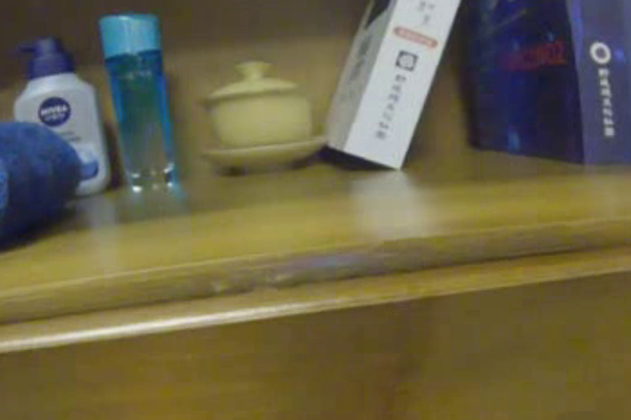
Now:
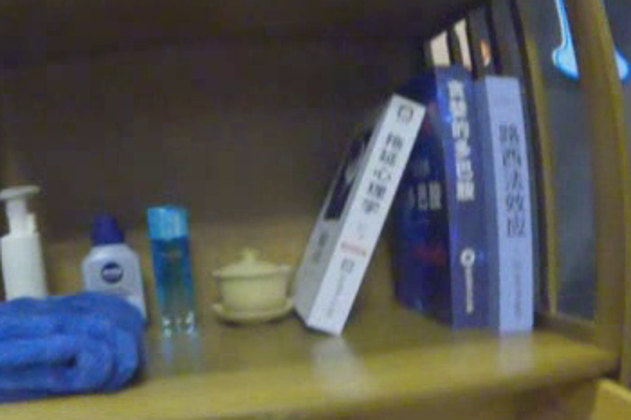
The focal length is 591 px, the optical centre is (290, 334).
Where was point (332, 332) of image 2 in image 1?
[387, 164]
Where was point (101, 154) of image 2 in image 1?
out of view
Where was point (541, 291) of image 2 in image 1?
out of view
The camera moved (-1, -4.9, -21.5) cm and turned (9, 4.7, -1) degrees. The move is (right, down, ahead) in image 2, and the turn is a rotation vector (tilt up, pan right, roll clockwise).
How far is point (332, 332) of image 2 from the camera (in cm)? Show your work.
In image 1: (387, 164)
Lens distortion: too large to triangulate
Depth by eye ≈ 53.7 cm
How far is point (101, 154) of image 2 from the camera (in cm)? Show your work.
In image 1: out of view, so can't triangulate
Depth by eye ≈ 62.9 cm
